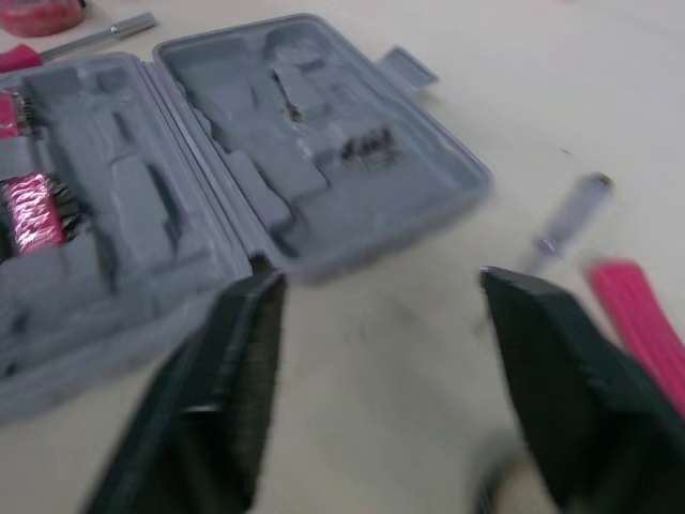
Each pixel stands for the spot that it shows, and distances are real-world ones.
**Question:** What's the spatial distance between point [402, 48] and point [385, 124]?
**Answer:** 0.097 m

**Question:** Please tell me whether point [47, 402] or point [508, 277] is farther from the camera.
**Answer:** point [47, 402]

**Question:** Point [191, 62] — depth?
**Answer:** 0.275 m

